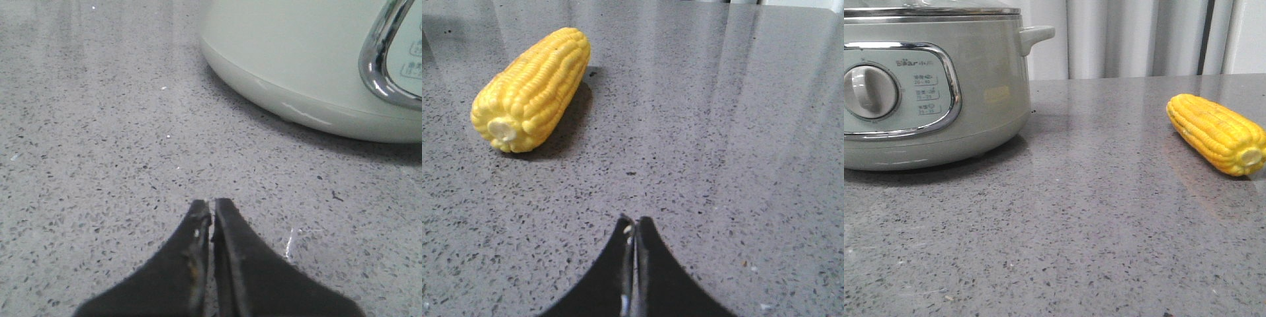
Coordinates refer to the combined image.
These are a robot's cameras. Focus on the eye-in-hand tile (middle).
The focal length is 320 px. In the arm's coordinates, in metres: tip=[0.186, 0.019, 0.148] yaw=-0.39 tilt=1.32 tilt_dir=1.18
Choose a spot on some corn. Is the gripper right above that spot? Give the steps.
Corn: pixel (530, 89)
Going straight down, the gripper lands at: (637, 300)
Error right in the picture ≈ -0.063 m
Error up in the picture ≈ 0.108 m
Picture right, in the arm's axes = (cos(yaw), sin(yaw)) = (cos(-0.39), sin(-0.39)) = (0.925, -0.380)
Picture up, in the arm's axes = (-sin(yaw), cos(yaw)) = (0.380, 0.925)
Move = error right × picture right + error up × picture up = -0.063 × (0.925, -0.380) + 0.108 × (0.380, 0.925) = (-0.017, 0.124) m
Goal = tip + move = (0.186, 0.019) + (-0.017, 0.124) = (0.169, 0.143) m
Length of the move = √((-0.017)² + 0.124²) = 0.125 m
Lined up (within 0.02 m)? 0.125 ≥ 0.02, so no
